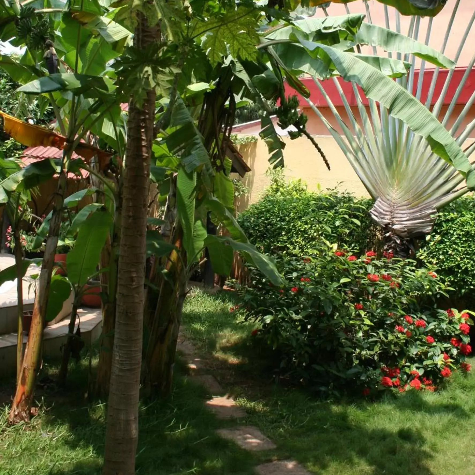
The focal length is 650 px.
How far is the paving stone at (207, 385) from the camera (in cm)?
641.4
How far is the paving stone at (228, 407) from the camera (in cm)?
580.5
